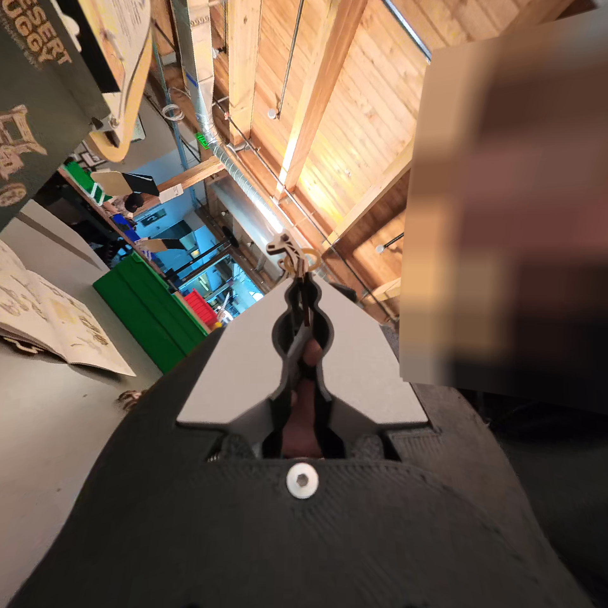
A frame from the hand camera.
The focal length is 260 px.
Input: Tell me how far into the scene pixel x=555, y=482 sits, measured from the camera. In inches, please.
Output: 6.5 in.
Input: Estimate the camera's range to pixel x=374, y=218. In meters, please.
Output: 3.696 m.
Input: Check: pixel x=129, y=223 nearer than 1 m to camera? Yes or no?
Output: No.
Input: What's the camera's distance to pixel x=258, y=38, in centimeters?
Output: 324.0 cm.
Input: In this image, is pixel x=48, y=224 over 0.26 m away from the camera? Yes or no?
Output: Yes.
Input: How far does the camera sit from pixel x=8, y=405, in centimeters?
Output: 16.2 cm.
